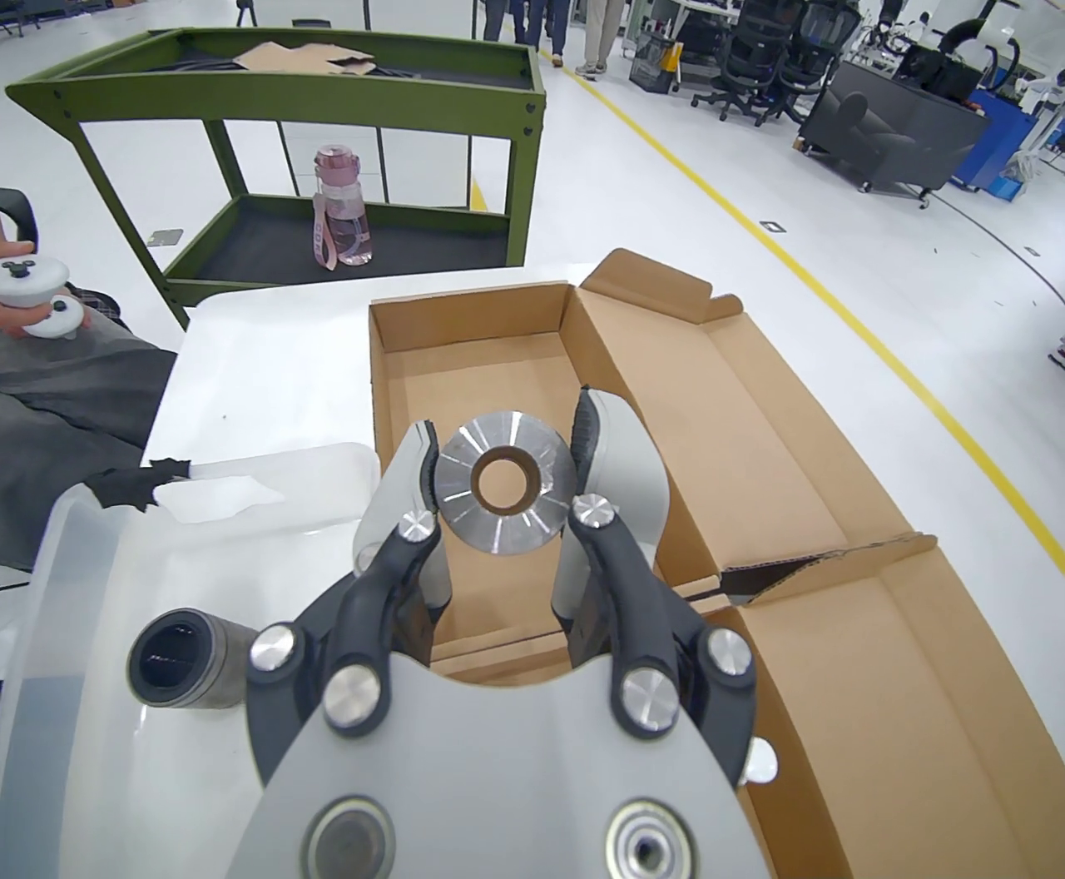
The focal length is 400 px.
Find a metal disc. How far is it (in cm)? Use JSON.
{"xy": [519, 438], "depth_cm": 12.0}
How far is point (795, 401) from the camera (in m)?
0.44
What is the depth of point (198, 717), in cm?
24.9
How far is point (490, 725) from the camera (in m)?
0.06
